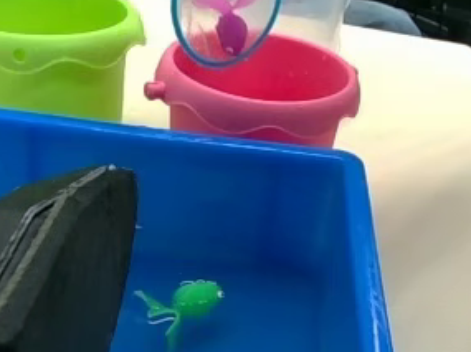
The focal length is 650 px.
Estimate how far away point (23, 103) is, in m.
0.36
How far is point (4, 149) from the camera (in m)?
0.29
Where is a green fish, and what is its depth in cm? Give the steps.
Pixel: (194, 298)
Endpoints: (161, 318), (218, 287)
Apparent span = sqrt((218 - 161)**2 + (318 - 287)**2) = 65 px
Real span ~ 2.7 cm
Depth = focal length * real span / apparent span = 650 * 2.7 / 65 = 27.0 cm
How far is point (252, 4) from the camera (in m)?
0.36
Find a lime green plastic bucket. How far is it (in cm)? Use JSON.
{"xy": [33, 45], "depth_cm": 34.0}
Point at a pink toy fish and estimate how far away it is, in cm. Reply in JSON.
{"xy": [232, 28], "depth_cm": 36.0}
